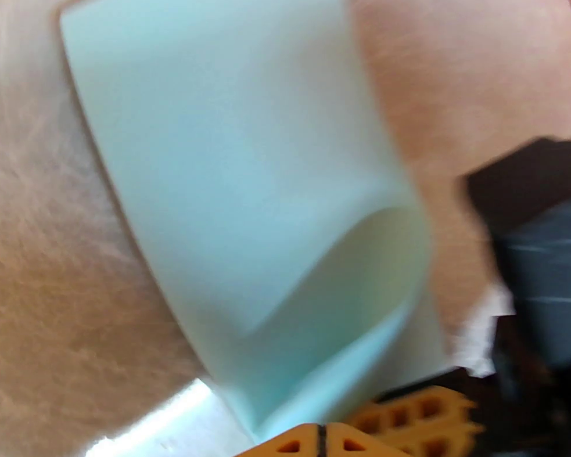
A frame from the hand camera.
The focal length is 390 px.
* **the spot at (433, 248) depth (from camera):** 0.161m
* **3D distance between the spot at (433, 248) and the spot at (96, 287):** 0.133m
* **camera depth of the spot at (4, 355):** 0.075m
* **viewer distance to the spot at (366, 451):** 0.071m
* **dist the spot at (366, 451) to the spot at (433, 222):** 0.112m
